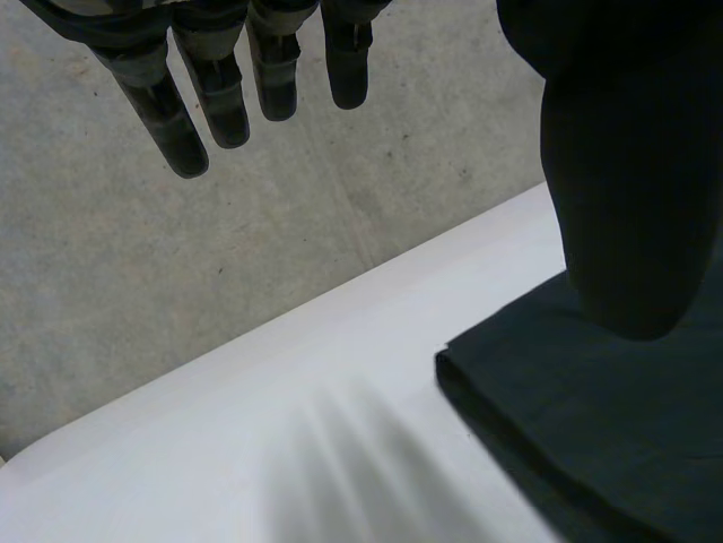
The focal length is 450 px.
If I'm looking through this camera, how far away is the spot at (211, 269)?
Close to 64 centimetres.
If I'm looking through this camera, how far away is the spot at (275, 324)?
Close to 64 centimetres.
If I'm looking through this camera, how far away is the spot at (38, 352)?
Close to 59 centimetres.
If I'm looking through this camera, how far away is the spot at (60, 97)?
Close to 55 centimetres.
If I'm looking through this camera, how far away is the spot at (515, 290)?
Close to 40 centimetres.
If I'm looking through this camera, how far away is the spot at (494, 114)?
Close to 74 centimetres.
